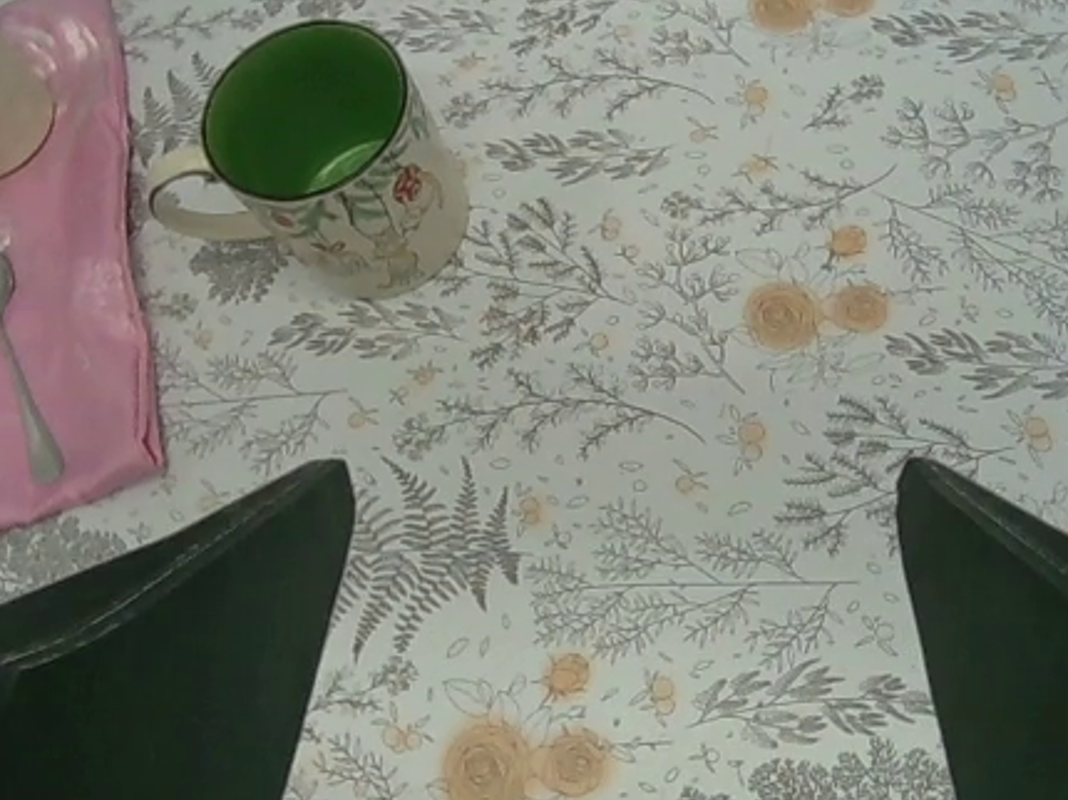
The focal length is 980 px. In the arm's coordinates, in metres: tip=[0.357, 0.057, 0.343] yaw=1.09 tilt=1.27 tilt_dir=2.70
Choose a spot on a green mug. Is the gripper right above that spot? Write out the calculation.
Green mug: pixel (321, 140)
Where the gripper would land: (709, 671)
Gap right in the image ≈ -0.195 m
Gap up in the image ≈ 0.265 m
Image right, in the arm's axes = (cos(yaw), sin(yaw)) = (cos(1.09), sin(1.09)) = (0.462, 0.887)
Image up, in the arm's axes = (-sin(yaw), cos(yaw)) = (-0.887, 0.462)
Move = gap right × image right + gap up × image up = -0.195 × (0.462, 0.887) + 0.265 × (-0.887, 0.462) = (-0.325, -0.051) m
New position = tip + move = (0.357, 0.057) + (-0.325, -0.051) = (0.032, 0.006) m
Distance to move = √((-0.325)² + (-0.051)²) = 0.329 m
Lined up (within 0.02 m)? 0.329 ≥ 0.02, so no
